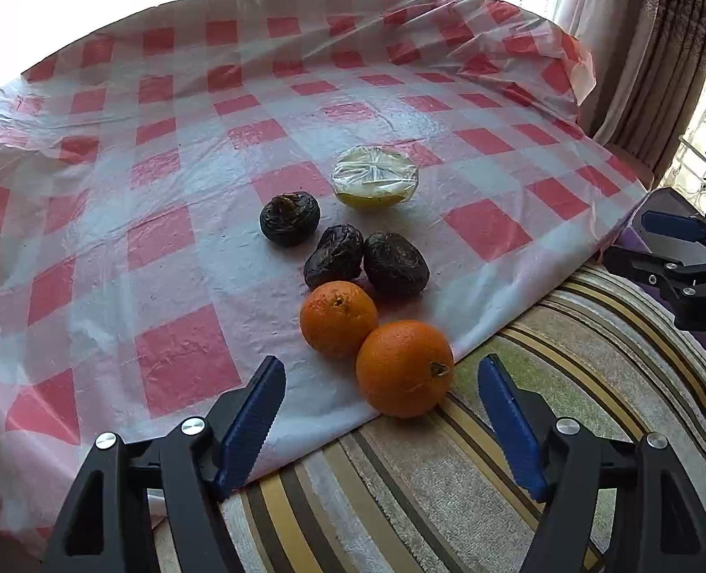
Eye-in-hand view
What depth does the camera see the checked cloth @ (x=179, y=223) at? Give it in cm.
22.5
What depth does the camera see the spot at (x=195, y=356) at? Give it in cm.
16.3
What depth does the camera see the spot at (x=285, y=159) at? Give it in cm.
27.8
